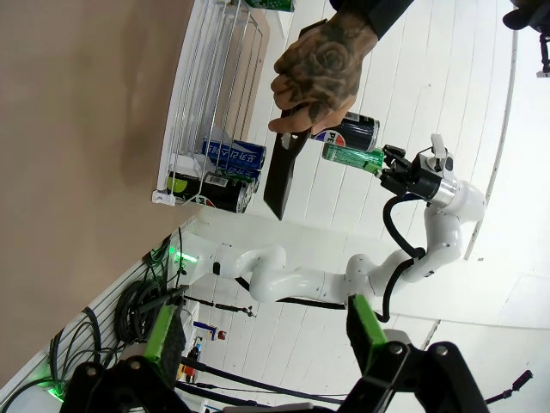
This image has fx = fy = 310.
For this image, is point x=467, y=129 less than 1 m away from the camera?
No.
For this image, is point x=338, y=291 less than 2 m away from the camera?
Yes.
For this image, is point x=252, y=256 less than 0.5 m away from the camera?
No.
For this image, is point x=228, y=367 less than 3.6 m away from the camera?
Yes.
For this image, is point x=387, y=128 less than 3.5 m away from the camera?
Yes.
For this image, is point x=215, y=68 less than 0.3 m away from the camera?
No.
What's the distance from my viewpoint to point x=332, y=139 (metres)? Just the number.
0.641
